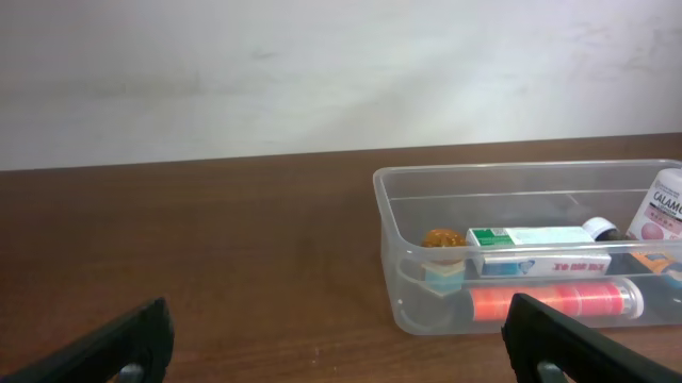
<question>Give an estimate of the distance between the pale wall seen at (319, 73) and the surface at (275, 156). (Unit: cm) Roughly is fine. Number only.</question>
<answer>16</answer>
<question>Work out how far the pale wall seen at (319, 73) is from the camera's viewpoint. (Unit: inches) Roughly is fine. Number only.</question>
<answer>22</answer>
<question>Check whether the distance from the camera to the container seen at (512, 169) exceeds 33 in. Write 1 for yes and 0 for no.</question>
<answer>0</answer>
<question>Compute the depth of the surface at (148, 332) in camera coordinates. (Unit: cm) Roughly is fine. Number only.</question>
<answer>8</answer>
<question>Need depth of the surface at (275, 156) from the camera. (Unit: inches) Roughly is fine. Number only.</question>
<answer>24</answer>
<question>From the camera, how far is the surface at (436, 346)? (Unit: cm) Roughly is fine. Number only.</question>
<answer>28</answer>
